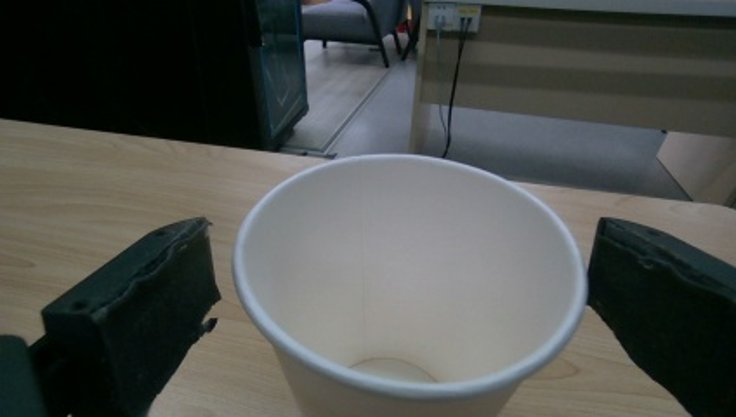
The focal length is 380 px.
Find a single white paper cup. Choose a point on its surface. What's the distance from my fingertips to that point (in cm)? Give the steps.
Where the fingertips would meet: pixel (396, 230), depth: about 11.2 cm
Single white paper cup: pixel (408, 294), depth: about 15.6 cm
Ahead = object depth - fingertip depth = 15.6 - 11.2 = 4.4 cm
Right of the fingertips: about 0.9 cm
Down from the fingertips: about 2.9 cm
Straight-line distance = sqrt(ahead^2 + right^2 + down^2) = sqrt(4.4^2 + 0.9^2 + 2.9^2) = 5.3 cm
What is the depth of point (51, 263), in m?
0.24
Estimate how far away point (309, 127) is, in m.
2.08
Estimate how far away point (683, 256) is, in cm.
7.0
